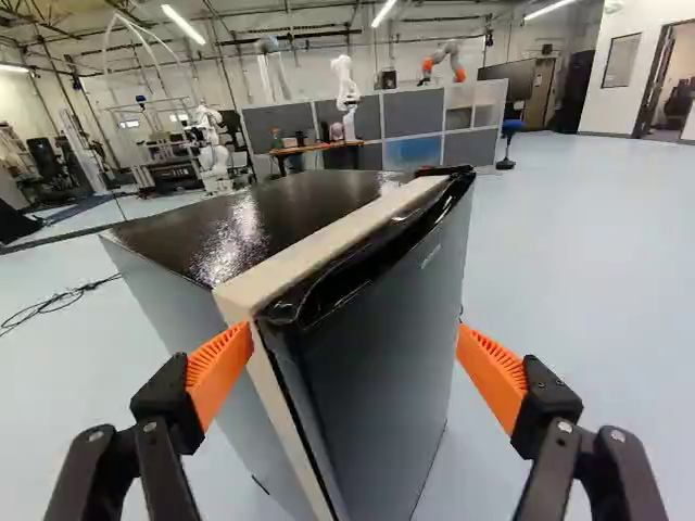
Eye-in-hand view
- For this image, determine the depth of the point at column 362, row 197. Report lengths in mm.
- 400 mm.
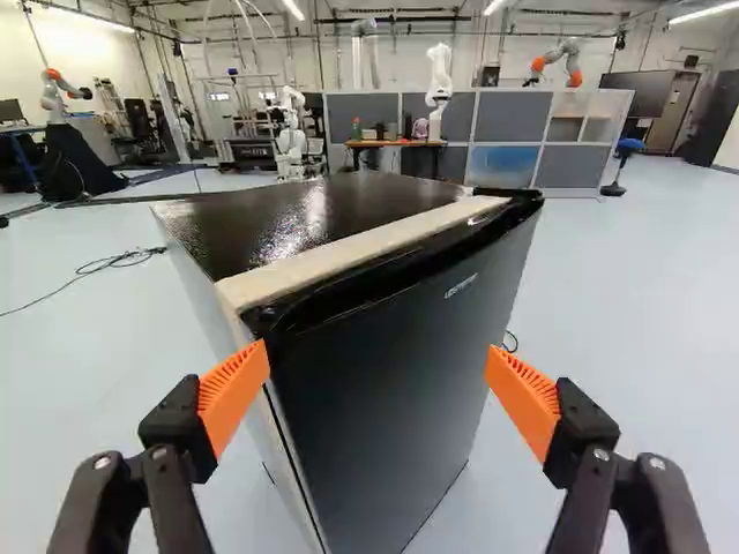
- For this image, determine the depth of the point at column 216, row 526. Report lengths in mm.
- 707 mm.
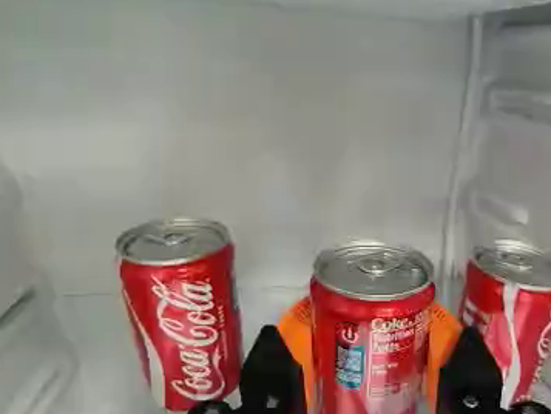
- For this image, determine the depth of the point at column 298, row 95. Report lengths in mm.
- 323 mm.
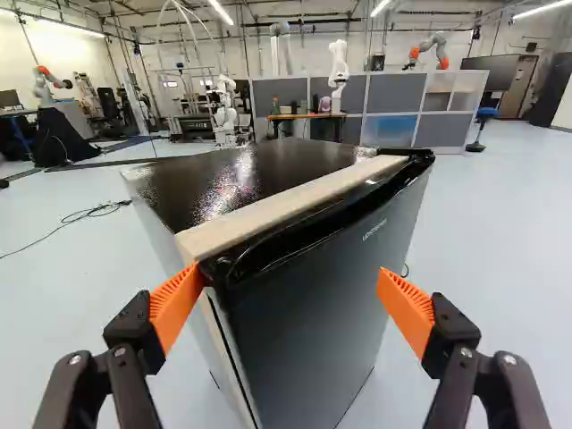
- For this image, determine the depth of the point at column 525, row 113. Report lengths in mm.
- 7009 mm.
